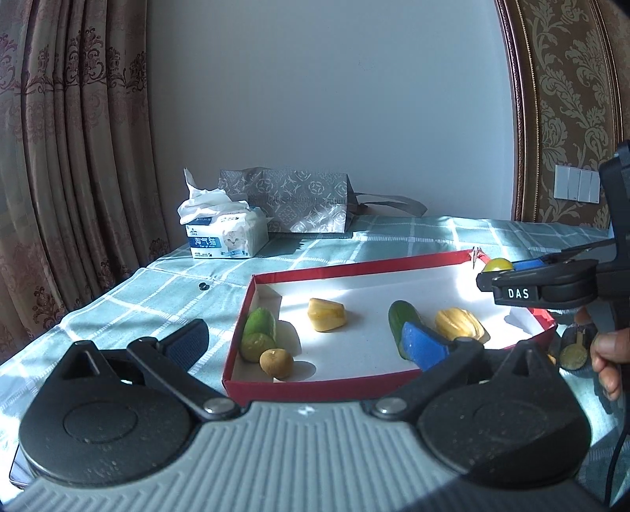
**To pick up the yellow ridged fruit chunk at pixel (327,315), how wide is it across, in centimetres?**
4.0 centimetres

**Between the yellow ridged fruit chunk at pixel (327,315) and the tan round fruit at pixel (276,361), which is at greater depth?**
The yellow ridged fruit chunk

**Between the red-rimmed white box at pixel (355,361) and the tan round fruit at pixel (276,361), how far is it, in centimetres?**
7.4 centimetres

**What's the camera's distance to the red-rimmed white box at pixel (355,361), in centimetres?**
25.7 centimetres

